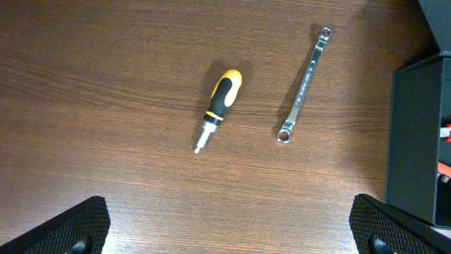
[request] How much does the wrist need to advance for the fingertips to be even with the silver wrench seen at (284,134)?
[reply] about 0.234 m
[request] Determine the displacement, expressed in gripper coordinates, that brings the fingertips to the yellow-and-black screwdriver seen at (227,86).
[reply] 0.004 m left, then 0.035 m down, then 0.239 m forward
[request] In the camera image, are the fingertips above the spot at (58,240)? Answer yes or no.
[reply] yes
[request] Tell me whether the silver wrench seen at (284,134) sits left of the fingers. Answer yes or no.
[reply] no
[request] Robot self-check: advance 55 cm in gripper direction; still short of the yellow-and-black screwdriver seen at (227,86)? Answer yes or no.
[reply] no
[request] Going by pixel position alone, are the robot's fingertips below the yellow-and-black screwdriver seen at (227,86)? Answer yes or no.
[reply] yes
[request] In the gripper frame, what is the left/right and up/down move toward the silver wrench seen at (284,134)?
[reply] 0.072 m right, then 0.102 m down
